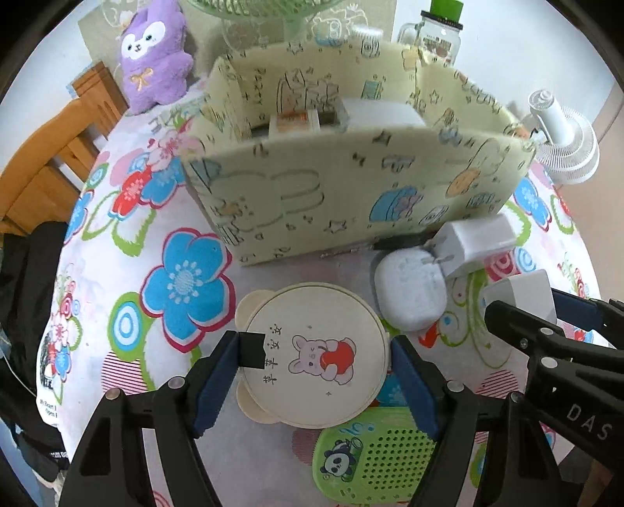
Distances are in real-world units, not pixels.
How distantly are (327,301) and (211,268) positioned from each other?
0.093 meters

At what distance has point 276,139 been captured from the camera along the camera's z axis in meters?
0.072

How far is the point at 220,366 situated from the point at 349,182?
93 millimetres

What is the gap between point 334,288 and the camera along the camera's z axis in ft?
0.387

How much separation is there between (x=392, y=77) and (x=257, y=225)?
0.198 meters

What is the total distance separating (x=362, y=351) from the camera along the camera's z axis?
108 millimetres

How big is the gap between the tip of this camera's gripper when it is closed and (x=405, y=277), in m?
0.064

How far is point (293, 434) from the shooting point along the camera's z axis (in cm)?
12.3

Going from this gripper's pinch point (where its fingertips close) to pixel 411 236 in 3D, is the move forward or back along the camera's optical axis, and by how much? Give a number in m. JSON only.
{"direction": "forward", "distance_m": 0.027}

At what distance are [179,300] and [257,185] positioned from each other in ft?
0.371

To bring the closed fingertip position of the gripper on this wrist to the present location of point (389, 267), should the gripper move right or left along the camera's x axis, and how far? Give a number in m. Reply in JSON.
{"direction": "right", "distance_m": 0.047}

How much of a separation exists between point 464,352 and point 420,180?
0.120 meters

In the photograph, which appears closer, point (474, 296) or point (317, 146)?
point (317, 146)

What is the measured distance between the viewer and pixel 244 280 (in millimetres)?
158

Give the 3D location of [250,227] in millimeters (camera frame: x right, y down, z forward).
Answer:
(-32, -22, 115)

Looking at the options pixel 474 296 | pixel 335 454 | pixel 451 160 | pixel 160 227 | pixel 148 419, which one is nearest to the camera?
pixel 148 419

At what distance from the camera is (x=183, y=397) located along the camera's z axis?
2.52 inches

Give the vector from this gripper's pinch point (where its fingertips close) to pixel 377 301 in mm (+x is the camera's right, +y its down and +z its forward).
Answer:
(42, -16, 21)

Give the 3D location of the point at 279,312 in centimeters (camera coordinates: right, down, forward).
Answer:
(-1.7, 2.0, 11.5)

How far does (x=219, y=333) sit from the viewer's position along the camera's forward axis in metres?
0.145

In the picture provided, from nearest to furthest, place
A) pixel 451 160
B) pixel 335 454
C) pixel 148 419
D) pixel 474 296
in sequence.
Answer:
pixel 148 419, pixel 451 160, pixel 335 454, pixel 474 296

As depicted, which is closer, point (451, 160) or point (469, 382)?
point (451, 160)

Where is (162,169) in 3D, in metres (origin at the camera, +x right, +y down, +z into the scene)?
(-0.162, -0.110, 0.202)

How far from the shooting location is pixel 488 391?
0.126 meters

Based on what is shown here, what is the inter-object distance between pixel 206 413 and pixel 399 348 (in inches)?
3.30

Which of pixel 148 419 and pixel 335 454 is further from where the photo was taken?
pixel 335 454

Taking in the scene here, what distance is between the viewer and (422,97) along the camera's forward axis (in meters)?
0.170
